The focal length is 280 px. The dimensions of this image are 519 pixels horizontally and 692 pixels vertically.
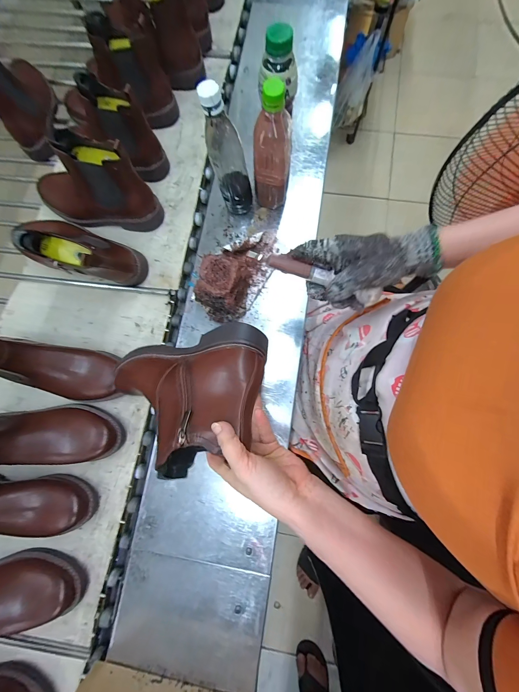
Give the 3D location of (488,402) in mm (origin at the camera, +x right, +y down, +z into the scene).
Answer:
(143, 36, 173)

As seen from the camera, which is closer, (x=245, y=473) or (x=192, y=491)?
(x=245, y=473)

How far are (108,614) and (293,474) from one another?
0.471 metres

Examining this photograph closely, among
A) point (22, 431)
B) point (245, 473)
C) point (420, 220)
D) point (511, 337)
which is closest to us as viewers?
point (511, 337)

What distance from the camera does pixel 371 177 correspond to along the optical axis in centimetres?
148.1

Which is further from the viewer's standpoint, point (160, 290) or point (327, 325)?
point (160, 290)

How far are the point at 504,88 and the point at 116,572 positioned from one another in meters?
2.311

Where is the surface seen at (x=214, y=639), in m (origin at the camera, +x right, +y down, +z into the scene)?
(-0.070, 0.455, 0.429)

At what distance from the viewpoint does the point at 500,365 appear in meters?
0.176

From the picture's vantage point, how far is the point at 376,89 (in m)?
1.366

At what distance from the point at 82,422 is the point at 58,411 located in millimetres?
49

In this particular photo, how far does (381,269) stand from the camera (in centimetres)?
31.4

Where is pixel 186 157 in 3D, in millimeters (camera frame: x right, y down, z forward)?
(-166, -428, 625)

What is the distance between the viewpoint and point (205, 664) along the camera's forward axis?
42.5 cm

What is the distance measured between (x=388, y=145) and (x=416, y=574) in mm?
1782

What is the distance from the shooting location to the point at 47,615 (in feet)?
1.388

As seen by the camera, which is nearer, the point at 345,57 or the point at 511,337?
the point at 511,337

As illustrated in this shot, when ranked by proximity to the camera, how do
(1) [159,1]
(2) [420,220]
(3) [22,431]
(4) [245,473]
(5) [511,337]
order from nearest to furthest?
1. (5) [511,337]
2. (4) [245,473]
3. (3) [22,431]
4. (1) [159,1]
5. (2) [420,220]

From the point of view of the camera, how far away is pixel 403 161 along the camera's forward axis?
4.763ft

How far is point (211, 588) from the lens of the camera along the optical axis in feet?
1.432

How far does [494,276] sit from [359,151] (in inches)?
62.35

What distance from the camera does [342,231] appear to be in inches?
57.64

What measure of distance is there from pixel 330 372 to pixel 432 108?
1754 millimetres
